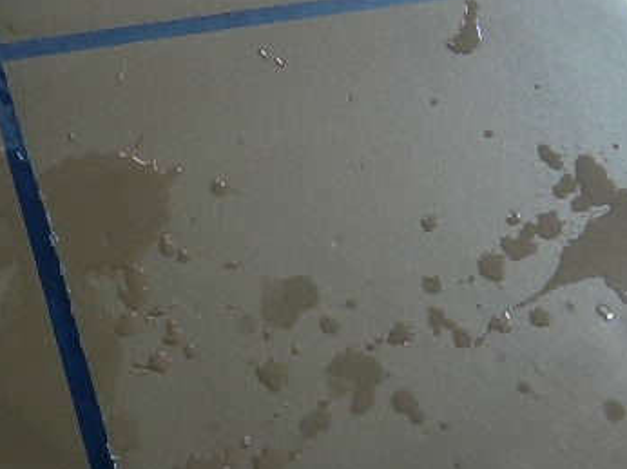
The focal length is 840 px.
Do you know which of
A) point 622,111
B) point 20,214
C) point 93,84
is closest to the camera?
point 20,214

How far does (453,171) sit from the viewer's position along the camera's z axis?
468mm

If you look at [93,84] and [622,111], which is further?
[622,111]

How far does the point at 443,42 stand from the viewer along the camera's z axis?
0.50 meters

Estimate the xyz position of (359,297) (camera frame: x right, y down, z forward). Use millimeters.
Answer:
(23, 32, 421)

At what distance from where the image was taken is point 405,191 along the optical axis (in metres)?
0.45

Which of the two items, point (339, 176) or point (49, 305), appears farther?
point (339, 176)

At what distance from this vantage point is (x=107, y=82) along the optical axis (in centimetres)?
42.4

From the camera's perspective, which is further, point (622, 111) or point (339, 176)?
point (622, 111)

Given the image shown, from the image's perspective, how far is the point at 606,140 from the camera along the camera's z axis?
1.672ft

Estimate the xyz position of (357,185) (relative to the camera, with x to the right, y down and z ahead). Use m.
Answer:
(0.023, -0.025, 0.446)

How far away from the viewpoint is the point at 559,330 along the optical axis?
449 mm

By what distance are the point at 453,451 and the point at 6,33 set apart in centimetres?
30.1

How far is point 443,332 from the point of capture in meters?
0.43

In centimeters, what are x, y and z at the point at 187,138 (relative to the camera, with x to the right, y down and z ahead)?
(-6.4, -4.9, 42.6)

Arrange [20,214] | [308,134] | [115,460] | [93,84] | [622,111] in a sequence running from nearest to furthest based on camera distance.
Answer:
[115,460] < [20,214] < [93,84] < [308,134] < [622,111]

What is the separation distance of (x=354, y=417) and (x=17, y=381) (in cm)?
15.5

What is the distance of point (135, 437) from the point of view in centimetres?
36.1

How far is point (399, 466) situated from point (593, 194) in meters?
0.20

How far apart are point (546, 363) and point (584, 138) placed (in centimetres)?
14.2

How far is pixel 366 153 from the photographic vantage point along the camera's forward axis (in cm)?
45.6

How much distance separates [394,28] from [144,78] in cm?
15.1

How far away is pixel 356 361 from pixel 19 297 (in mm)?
161
